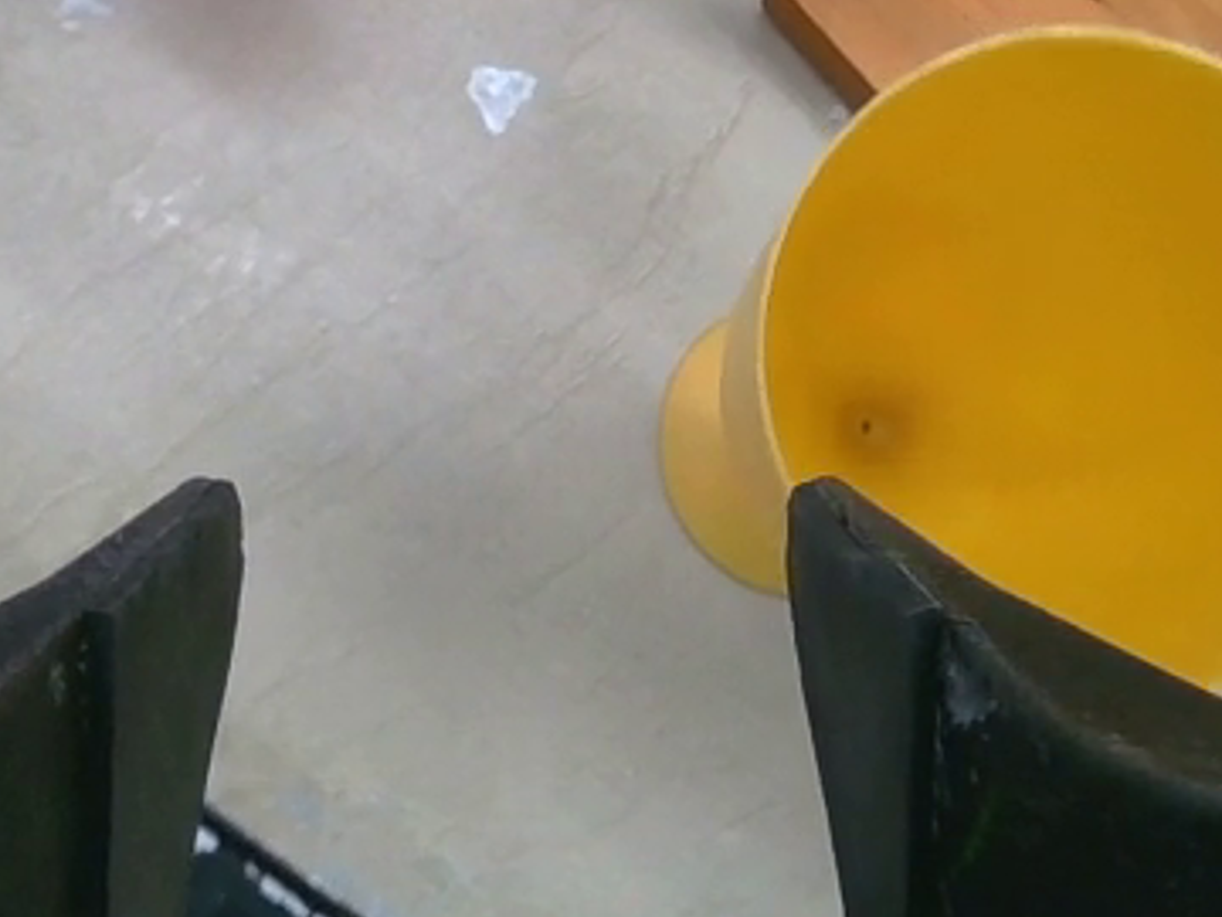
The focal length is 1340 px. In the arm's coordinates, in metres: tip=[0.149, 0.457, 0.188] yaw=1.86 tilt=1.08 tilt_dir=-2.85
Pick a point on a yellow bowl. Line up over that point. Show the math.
Yellow bowl: pixel (1087, 307)
Spot straight below the gripper: (518, 566)
Error right in the image ≈ 0.089 m
Error up in the image ≈ 0.035 m
Image right, in the arm's axes = (cos(yaw), sin(yaw)) = (cos(1.86), sin(1.86)) = (-0.285, 0.958)
Image up, in the arm's axes = (-sin(yaw), cos(yaw)) = (-0.958, -0.285)
Move = error right · image right + error up · image up = 0.089 · (-0.285, 0.958) + 0.035 · (-0.958, -0.285) = (-0.059, 0.075) m
Target = tip + move = (0.149, 0.457) + (-0.059, 0.075) = (0.090, 0.532) m
Distance to move = √((-0.059)² + 0.075²) = 0.095 m
Lined up before moving (within 0.02 m)? 0.095 ≥ 0.02, so no
